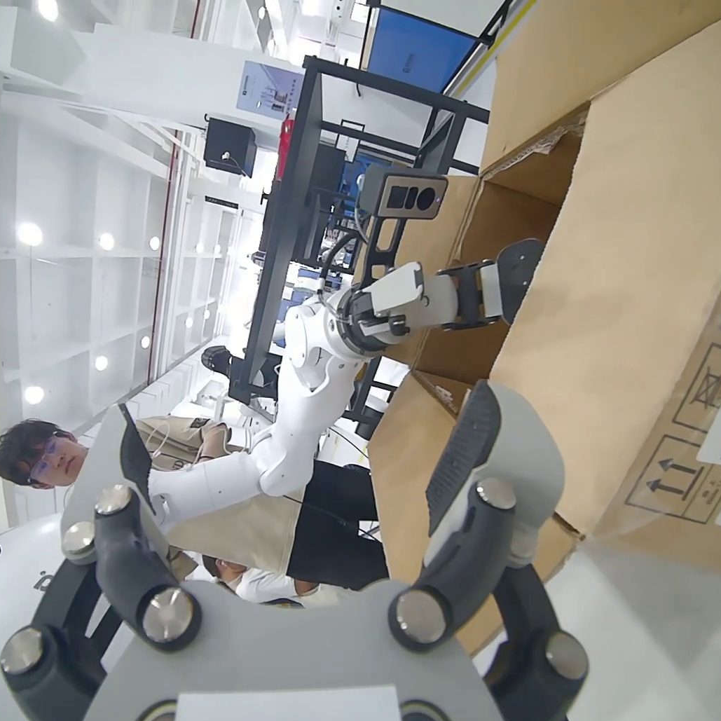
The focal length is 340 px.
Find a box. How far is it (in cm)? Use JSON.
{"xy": [571, 50], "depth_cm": 21.1}
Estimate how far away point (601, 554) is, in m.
0.287
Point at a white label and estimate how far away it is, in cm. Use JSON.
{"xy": [338, 712], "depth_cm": 4.7}
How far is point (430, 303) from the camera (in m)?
0.264
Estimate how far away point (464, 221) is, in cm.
38.0
